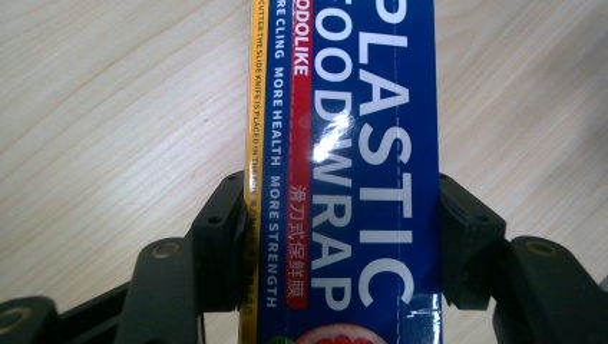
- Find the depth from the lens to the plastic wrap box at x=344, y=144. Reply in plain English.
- From the viewpoint of this photo, the plastic wrap box at x=344, y=144 is 8.6cm away.
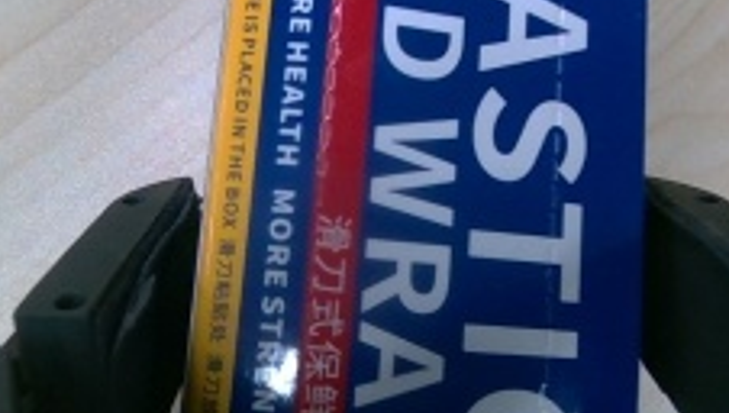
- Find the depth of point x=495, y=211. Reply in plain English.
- From the viewpoint of this photo, point x=495, y=211 is 7.0cm away.
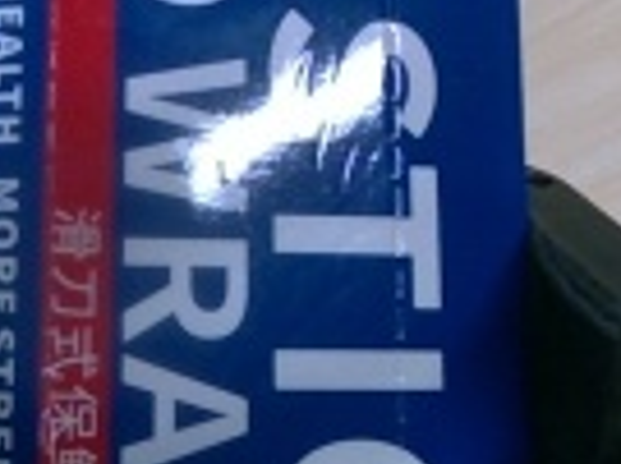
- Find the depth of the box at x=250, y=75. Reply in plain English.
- From the viewpoint of this photo, the box at x=250, y=75 is 8.8cm away.
